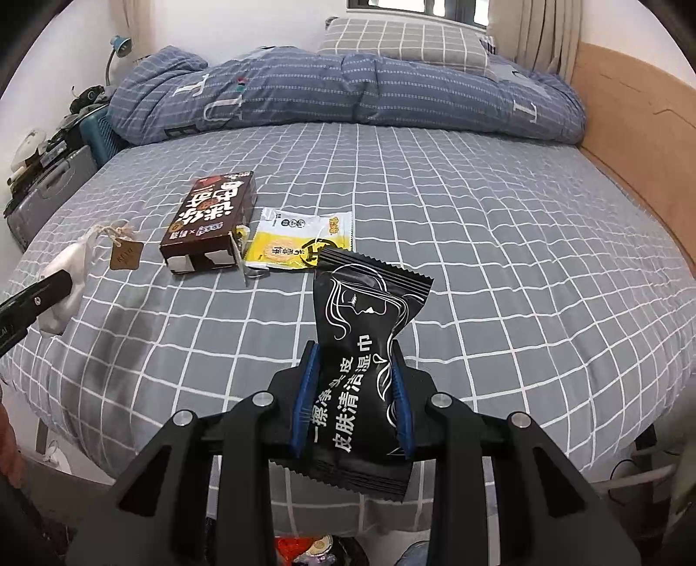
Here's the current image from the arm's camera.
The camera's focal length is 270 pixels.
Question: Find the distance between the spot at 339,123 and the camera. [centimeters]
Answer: 68 cm

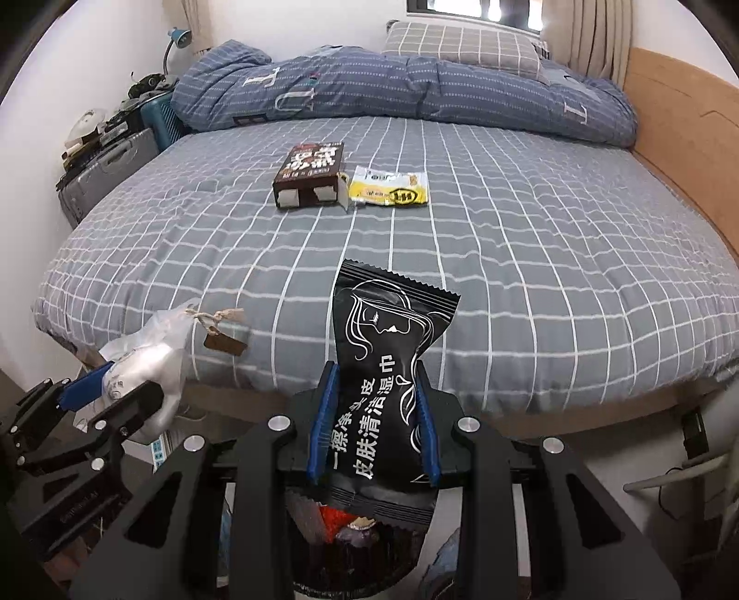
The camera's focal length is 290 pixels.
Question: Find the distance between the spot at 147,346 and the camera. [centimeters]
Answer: 13 cm

